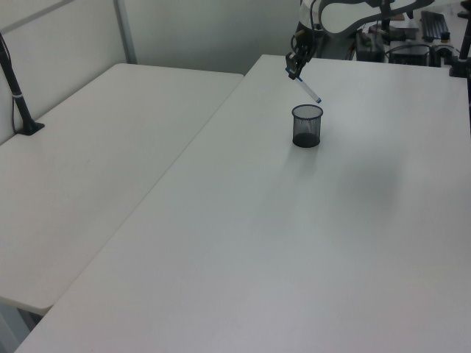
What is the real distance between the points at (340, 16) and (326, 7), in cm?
4.0
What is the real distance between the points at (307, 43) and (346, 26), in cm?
20.0
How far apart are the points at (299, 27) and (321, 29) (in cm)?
6.3
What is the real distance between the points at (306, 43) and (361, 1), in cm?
24.8
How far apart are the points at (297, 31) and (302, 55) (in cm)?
7.0
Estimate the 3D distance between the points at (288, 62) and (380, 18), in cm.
32.5
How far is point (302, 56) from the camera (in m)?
1.246
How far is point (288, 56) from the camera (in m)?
1.223
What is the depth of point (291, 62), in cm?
122.5
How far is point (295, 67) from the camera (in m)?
1.259
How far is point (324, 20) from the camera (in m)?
1.023
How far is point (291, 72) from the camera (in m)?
1.297
